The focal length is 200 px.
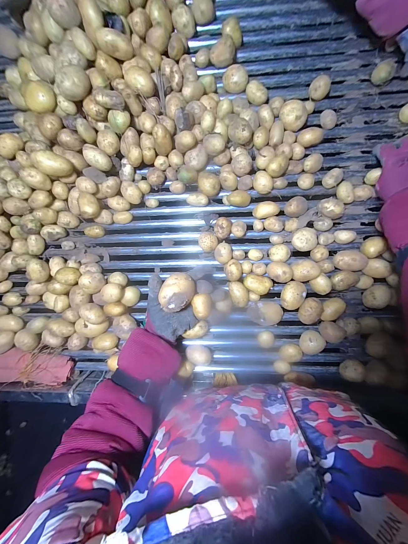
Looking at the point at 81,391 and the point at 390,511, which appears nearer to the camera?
the point at 390,511

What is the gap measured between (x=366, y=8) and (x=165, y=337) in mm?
682

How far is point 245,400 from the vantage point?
235 millimetres

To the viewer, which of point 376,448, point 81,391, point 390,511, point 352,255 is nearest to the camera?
point 390,511

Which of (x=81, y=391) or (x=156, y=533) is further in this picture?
(x=81, y=391)

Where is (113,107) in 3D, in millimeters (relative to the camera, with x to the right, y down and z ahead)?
(-169, -307, 370)

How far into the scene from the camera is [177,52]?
0.408 metres

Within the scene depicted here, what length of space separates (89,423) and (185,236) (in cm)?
37.6

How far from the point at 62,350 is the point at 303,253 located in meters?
0.605

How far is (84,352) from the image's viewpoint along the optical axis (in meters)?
0.484

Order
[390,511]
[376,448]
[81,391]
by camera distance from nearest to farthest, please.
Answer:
[390,511], [376,448], [81,391]

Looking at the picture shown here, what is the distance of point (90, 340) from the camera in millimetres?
473

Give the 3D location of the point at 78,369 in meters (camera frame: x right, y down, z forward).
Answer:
(-0.311, 0.243, 0.492)

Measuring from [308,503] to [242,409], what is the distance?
10.5 centimetres

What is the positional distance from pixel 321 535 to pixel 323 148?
55.7cm

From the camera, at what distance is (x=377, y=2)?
0.331 m

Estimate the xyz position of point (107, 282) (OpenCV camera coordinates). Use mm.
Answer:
(-215, 24, 440)

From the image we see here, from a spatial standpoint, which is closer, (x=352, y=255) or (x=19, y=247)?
(x=352, y=255)

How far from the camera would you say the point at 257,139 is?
1.329 feet

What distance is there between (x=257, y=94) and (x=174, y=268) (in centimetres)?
40.9

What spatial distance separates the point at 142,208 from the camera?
0.466m

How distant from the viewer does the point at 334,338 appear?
0.395 metres

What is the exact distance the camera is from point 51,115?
0.371 meters
